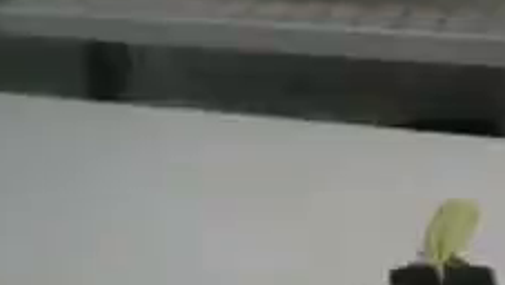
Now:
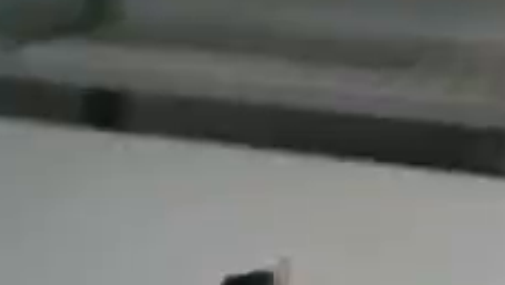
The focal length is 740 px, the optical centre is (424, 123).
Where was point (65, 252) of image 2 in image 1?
out of view
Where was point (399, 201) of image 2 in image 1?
[425, 179]
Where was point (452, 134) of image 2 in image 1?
[481, 74]
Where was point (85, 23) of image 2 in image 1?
out of view
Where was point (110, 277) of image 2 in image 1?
out of view
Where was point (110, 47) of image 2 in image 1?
out of view
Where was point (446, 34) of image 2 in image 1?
out of view
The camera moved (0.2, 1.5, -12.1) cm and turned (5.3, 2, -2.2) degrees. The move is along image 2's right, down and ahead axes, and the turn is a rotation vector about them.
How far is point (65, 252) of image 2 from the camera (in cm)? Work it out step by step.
In image 1: out of view, so can't triangulate
Estimated depth: about 46.6 cm
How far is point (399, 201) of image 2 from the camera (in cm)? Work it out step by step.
In image 1: (425, 179)
Lens distortion: small
Without the rotation = (425, 179) rotated by (-5.3, -2, 2.2) degrees = (396, 248)
Shift in y = 248 - 201 = 47 px
Pixels from centre = 248 - 123 = 125 px
Depth = (focal length * move down - pixels from centre * move ahead) / shift = (740 * 1.5 - 125 * (-12.1)) / 47 = (1110 - (-1512.5)) / 47 = 2622.5 / 47 = 55.8 cm
